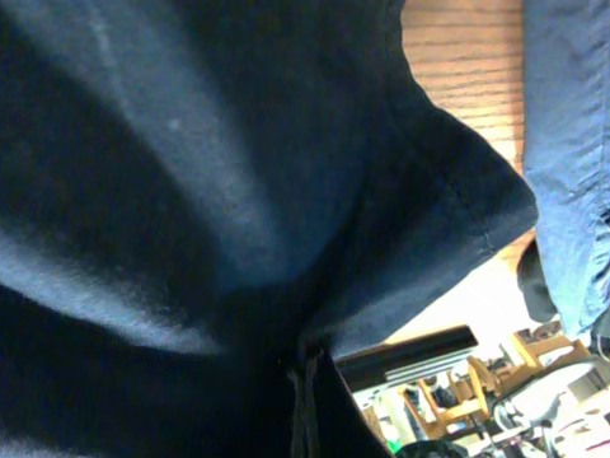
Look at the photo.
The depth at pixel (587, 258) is 0.26 m.
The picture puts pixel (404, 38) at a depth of 0.13 m.
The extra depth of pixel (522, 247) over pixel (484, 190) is 0.18 m.
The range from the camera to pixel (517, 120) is 0.18 m.
